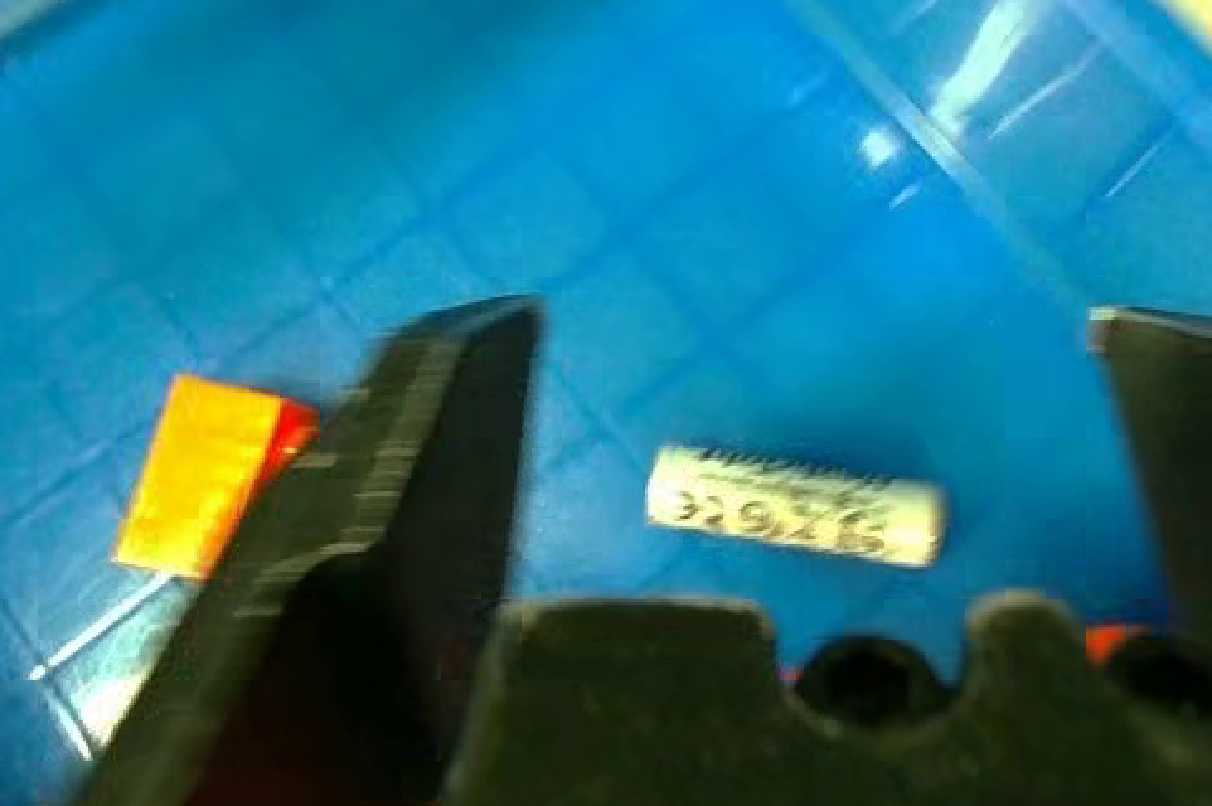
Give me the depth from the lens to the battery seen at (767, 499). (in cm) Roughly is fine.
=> It's about 16 centimeters away.
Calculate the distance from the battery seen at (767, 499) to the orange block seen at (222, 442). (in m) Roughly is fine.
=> Around 0.09 meters.
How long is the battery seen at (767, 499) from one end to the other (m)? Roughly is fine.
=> I'd guess 0.05 meters.
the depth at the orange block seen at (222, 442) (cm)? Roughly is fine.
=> The depth is 16 centimeters.
